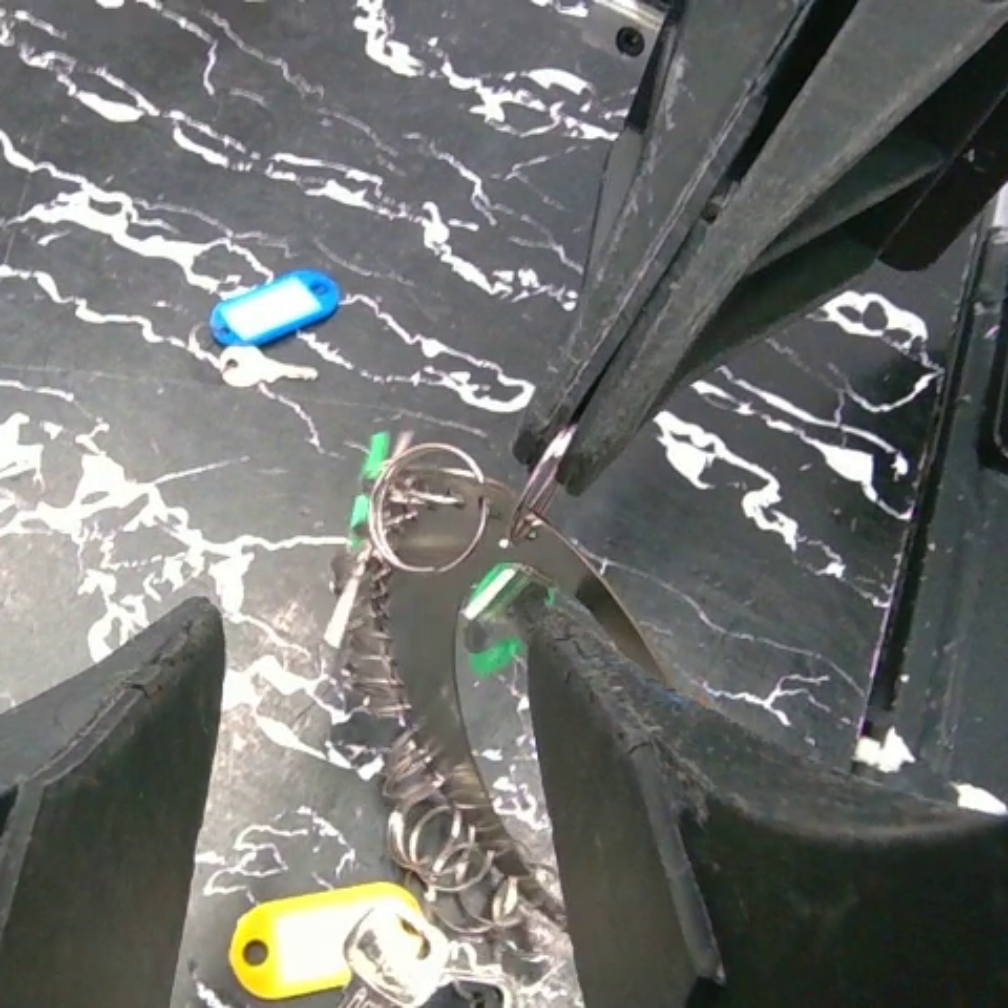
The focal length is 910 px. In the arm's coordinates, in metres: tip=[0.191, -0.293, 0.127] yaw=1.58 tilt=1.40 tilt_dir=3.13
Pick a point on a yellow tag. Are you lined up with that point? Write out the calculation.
Yellow tag: at (288, 960)
Spot straight below the gripper: (318, 782)
Offset right in the image ≈ -0.005 m
Offset up in the image ≈ -0.044 m
Image right, in the arm's axes = (cos(yaw), sin(yaw)) = (cos(1.58), sin(1.58)) = (-0.009, 1.000)
Image up, in the arm's axes = (-sin(yaw), cos(yaw)) = (-1.000, -0.009)
Move = offset right × image right + offset up × image up = -0.005 × (-0.009, 1.000) + (-0.044) × (-1.000, -0.009) = (0.044, -0.005) m
Target = tip + move = (0.191, -0.293) + (0.044, -0.005) = (0.235, -0.298) m
Distance to move = √(0.044² + (-0.005)²) = 0.044 m
Lined up (within 0.02 m)? 0.044 ≥ 0.02, so no
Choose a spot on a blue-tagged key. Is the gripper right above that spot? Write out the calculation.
Blue-tagged key: at (288, 303)
Spot straight below the gripper: (318, 782)
Offset right in the image ≈ -0.016 m
Offset up in the image ≈ 0.163 m
Image right, in the arm's axes = (cos(yaw), sin(yaw)) = (cos(1.58), sin(1.58)) = (-0.009, 1.000)
Image up, in the arm's axes = (-sin(yaw), cos(yaw)) = (-1.000, -0.009)
Move = offset right × image right + offset up × image up = -0.016 × (-0.009, 1.000) + 0.163 × (-1.000, -0.009) = (-0.163, -0.017) m
Target = tip + move = (0.191, -0.293) + (-0.163, -0.017) = (0.028, -0.310) m
Distance to move = √((-0.163)² + (-0.017)²) = 0.164 m
Lined up (within 0.02 m)? 0.164 ≥ 0.02, so no
